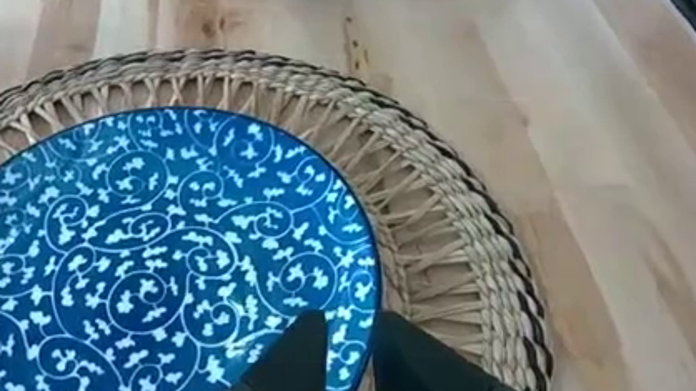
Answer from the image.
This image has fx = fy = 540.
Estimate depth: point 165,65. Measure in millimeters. 355mm
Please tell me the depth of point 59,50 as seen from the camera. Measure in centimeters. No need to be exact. 38cm
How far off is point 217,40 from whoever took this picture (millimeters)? 386mm
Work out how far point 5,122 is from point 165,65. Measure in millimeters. 105mm
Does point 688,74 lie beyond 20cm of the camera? yep
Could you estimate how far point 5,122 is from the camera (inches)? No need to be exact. 13in
